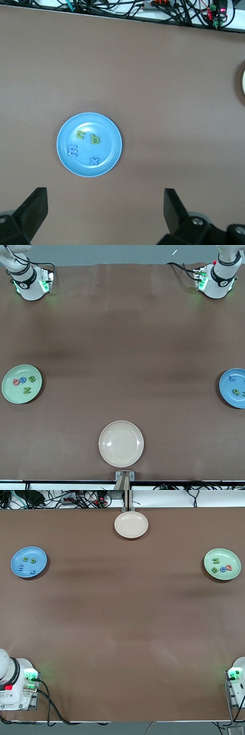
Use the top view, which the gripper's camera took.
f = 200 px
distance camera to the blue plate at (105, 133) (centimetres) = 62.8
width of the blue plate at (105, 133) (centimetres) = 20.1
